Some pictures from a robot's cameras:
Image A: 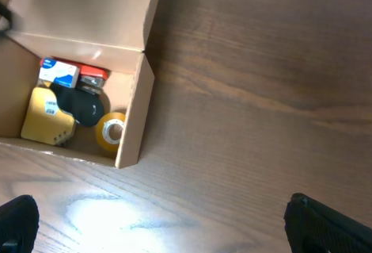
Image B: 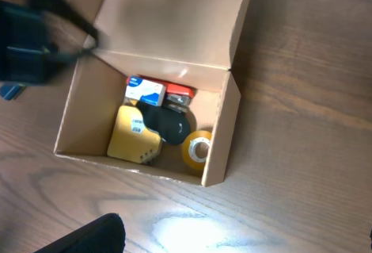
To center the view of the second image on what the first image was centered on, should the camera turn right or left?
right
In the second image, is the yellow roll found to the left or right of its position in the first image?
right
